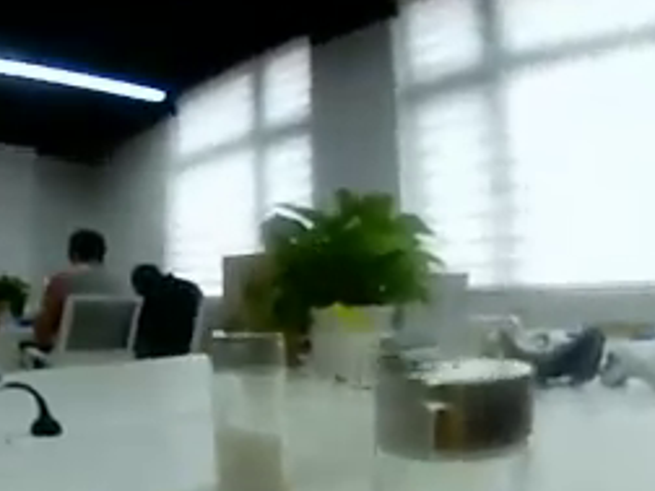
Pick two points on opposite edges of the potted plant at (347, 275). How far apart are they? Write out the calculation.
Actual size ~ 32.4 cm
Endpoints: (273, 213), (392, 313)
Size in the image = sqrt((392 - 273)**2 + (313 - 213)**2) = 155 px
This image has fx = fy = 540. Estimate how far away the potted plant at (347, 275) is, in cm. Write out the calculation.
Depth = focal length * actual size / size in the image = 540 * 32.4 / 155 = 112.9 cm
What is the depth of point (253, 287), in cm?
116.8
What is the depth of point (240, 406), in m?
0.38
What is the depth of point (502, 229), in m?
2.52
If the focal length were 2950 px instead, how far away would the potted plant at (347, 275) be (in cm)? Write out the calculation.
Depth = focal length * actual size / size in the image = 2950 * 32.4 / 155 = 616.6 cm
